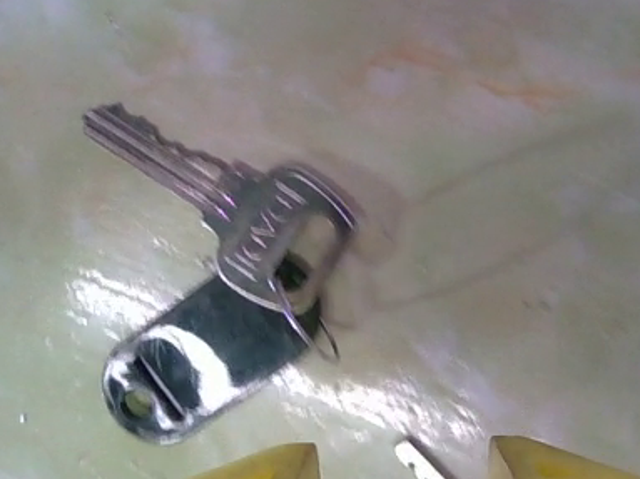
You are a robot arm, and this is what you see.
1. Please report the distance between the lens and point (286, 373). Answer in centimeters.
Around 12.9 centimeters.
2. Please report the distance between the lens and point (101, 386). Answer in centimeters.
Around 13.6 centimeters.
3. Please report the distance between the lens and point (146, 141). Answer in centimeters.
Around 12.2 centimeters.
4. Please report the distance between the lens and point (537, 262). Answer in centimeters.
Around 11.5 centimeters.
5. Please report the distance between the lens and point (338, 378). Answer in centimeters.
Around 12.7 centimeters.
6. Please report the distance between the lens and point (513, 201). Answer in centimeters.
Around 11.3 centimeters.
